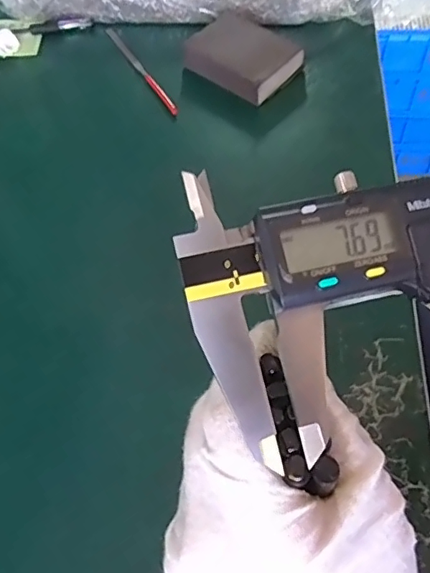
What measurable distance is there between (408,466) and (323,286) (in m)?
0.212

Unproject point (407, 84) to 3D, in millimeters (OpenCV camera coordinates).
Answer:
(421, -441, 1163)

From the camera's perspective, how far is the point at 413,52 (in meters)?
1.107

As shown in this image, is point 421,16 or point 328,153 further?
point 421,16

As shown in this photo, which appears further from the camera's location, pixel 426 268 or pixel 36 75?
pixel 36 75

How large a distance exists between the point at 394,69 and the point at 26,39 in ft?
2.724

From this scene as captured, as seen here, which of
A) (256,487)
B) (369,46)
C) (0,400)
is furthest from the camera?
(0,400)

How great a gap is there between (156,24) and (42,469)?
0.535m

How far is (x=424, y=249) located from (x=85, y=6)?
52.5 centimetres

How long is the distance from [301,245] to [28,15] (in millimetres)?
545

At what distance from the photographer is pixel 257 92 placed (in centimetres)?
48.1

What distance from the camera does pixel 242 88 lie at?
1.589 ft

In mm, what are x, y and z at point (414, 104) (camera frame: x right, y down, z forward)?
(453, -411, 1204)

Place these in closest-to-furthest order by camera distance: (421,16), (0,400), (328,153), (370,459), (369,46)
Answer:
1. (370,459)
2. (328,153)
3. (369,46)
4. (0,400)
5. (421,16)

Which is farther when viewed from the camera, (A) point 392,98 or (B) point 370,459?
(A) point 392,98

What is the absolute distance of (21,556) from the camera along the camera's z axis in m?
0.601

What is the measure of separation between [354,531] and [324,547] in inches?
0.56

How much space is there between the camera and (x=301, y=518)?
0.144m

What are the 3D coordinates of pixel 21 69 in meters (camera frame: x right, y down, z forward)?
(-0.196, -0.221, 0.563)

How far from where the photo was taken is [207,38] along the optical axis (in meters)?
0.501

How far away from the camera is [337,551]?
14.7 centimetres

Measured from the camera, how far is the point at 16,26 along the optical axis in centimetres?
58.0

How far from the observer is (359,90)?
49.9 cm
